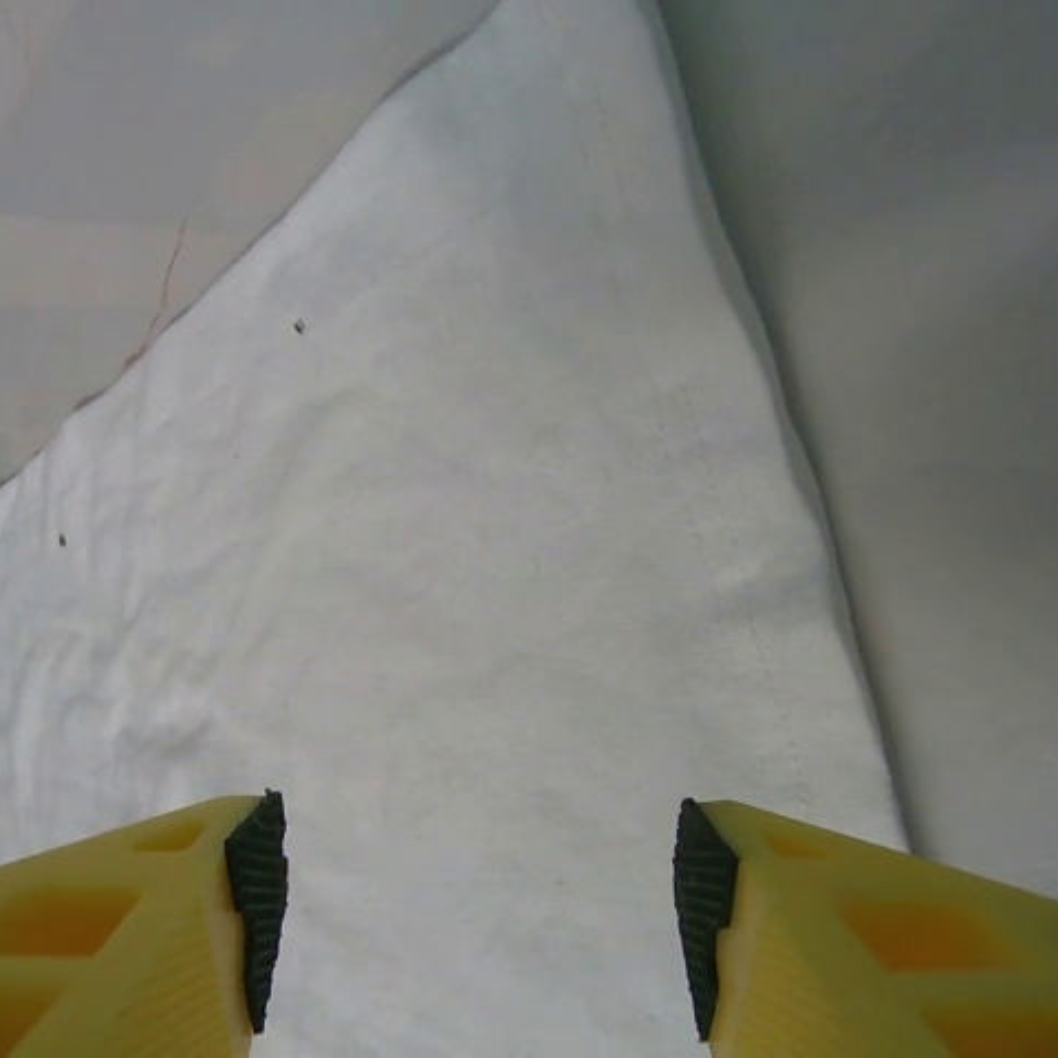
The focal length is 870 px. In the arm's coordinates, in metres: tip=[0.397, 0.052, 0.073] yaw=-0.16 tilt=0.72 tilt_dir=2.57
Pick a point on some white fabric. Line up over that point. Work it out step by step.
White fabric: pixel (457, 563)
Where the gripper would land: (710, 685)
Offset right in the image ≈ -0.053 m
Offset up in the image ≈ 0.012 m
Image right, in the arm's axes = (cos(yaw), sin(yaw)) = (cos(-0.16), sin(-0.16)) = (0.987, -0.159)
Image up, in the arm's axes = (-sin(yaw), cos(yaw)) = (0.159, 0.987)
Move = offset right * image right + offset up * image up = -0.053 * (0.987, -0.159) + 0.012 * (0.159, 0.987) = (-0.050, 0.020) m
New position = tip + move = (0.397, 0.052) + (-0.050, 0.020) = (0.347, 0.072) m
Length of the move = sqrt((-0.050)^2 + 0.020^2) = 0.054 m
Lined up already (within 0.02 m)? 0.054 >= 0.02, so no
